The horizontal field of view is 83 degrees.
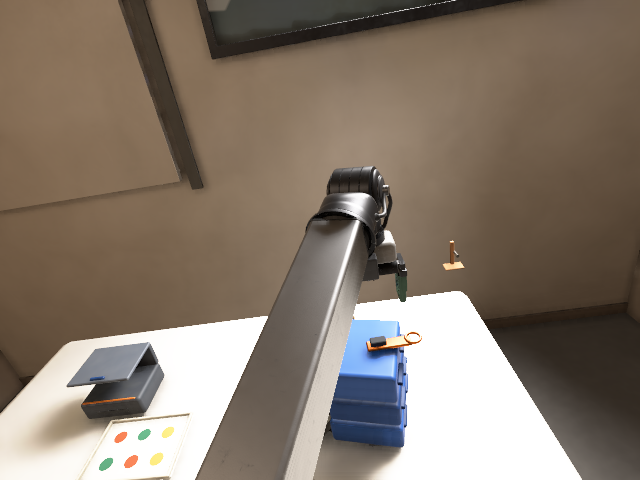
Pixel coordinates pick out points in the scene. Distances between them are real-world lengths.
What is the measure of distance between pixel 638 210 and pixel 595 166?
0.33 meters

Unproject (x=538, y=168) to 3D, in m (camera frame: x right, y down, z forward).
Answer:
(0.941, -0.308, 1.548)

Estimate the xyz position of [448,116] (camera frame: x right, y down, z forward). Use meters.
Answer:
(0.522, -0.501, 1.459)

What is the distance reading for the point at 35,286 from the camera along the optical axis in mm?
1833

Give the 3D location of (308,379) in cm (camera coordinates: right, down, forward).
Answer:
(-0.9, 11.2, 28.9)

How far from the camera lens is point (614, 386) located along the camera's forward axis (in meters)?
1.50

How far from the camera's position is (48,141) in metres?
1.48

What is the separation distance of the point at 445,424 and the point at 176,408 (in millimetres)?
610

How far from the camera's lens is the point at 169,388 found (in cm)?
92.0

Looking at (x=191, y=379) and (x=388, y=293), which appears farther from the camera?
(x=388, y=293)

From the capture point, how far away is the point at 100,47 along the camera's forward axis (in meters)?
1.33

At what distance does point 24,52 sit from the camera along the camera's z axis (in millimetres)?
1336

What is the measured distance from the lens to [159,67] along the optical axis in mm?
1372

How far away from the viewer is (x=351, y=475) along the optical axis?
0.65 m

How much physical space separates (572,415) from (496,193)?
0.94m

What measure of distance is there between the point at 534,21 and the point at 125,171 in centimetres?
170.2

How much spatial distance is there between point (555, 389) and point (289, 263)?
128.8 cm

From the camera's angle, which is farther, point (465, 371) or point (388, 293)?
point (388, 293)

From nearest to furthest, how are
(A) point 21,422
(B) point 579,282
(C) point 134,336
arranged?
(A) point 21,422, (C) point 134,336, (B) point 579,282

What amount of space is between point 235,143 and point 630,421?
1.89m

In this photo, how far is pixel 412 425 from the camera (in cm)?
71.9

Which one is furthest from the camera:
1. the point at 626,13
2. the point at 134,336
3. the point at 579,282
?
the point at 579,282

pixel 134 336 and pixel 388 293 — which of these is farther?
pixel 388 293
